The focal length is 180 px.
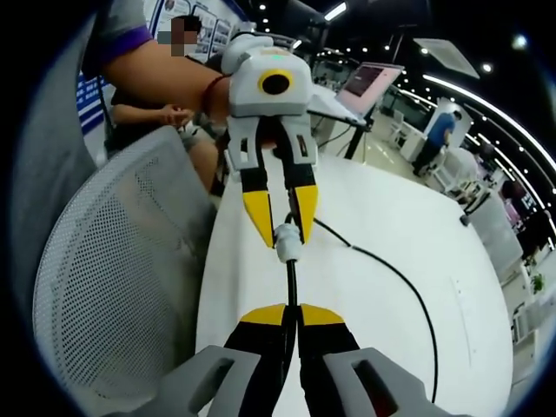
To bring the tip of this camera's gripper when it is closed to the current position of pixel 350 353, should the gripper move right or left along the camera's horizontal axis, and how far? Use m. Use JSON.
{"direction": "right", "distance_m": 0.019}

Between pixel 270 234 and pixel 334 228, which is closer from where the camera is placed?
pixel 270 234

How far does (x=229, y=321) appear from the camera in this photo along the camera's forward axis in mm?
199

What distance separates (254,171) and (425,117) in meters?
6.118

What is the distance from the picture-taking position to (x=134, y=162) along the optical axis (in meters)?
0.157

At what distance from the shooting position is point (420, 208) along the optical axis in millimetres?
531

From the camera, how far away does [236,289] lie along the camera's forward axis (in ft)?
0.759

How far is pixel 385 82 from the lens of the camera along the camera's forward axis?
0.396 metres

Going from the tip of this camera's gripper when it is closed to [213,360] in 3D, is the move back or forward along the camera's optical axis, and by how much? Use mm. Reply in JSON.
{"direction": "back", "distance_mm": 81}

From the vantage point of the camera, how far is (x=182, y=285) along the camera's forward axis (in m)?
0.211

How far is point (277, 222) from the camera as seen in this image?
331 mm

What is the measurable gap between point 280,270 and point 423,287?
0.319m

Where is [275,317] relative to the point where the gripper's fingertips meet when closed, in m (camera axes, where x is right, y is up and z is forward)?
(-0.009, 0.010, -0.041)

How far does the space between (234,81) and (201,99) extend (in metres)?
0.112

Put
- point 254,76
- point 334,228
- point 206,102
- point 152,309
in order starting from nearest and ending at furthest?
point 254,76
point 152,309
point 206,102
point 334,228

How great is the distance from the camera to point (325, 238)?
0.333 metres

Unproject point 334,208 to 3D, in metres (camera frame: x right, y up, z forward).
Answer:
(0.106, 0.018, 0.397)

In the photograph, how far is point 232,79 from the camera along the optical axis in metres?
0.125

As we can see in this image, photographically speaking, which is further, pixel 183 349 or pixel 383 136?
pixel 383 136

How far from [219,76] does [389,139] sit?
474.9 cm

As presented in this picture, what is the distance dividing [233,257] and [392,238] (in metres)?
0.346

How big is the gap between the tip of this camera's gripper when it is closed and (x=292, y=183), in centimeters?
9.5

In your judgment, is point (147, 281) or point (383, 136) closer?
point (147, 281)

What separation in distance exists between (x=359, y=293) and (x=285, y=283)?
125mm

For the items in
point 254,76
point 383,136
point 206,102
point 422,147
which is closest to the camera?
point 254,76

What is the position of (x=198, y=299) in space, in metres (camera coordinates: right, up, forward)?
(-0.127, -0.120, 0.226)

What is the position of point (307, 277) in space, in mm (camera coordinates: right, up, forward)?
(34, -94, 270)
